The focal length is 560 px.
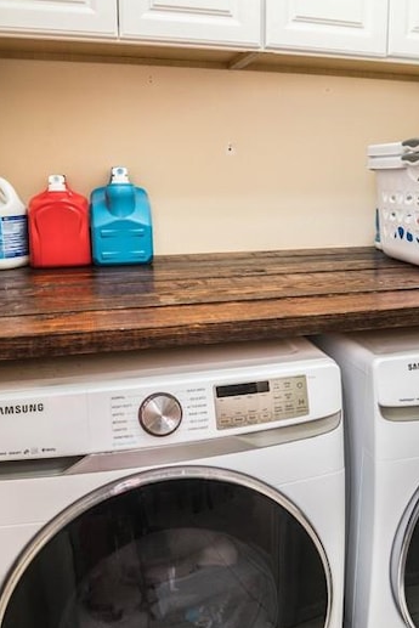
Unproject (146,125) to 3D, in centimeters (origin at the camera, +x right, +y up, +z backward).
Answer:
(-18, 57, -166)

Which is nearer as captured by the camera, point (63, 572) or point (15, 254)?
point (63, 572)

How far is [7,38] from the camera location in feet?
4.37

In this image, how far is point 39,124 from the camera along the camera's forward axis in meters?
1.60

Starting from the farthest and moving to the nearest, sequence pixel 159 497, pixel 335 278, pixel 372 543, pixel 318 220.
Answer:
pixel 318 220
pixel 335 278
pixel 372 543
pixel 159 497

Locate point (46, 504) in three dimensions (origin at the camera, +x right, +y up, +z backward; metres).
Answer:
(-0.25, -0.30, -0.94)

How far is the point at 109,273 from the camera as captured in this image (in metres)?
1.51

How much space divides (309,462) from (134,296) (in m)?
0.50

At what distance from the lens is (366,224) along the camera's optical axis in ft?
6.18

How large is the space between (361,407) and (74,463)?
55 cm

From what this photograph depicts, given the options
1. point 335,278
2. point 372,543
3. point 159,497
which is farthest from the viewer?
point 335,278

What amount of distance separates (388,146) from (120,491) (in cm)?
112

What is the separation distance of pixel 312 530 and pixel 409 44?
127 centimetres

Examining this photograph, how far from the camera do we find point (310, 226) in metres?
1.84

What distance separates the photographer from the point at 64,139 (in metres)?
1.63

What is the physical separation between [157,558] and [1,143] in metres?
1.18

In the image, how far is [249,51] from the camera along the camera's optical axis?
1407 mm

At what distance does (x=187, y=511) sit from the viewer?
0.99 meters

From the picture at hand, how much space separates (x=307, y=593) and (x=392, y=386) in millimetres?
423

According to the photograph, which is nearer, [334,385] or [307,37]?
[334,385]

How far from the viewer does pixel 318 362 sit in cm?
105

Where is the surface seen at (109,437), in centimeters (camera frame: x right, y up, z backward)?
(-16, -20, -95)

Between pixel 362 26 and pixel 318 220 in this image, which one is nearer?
pixel 362 26
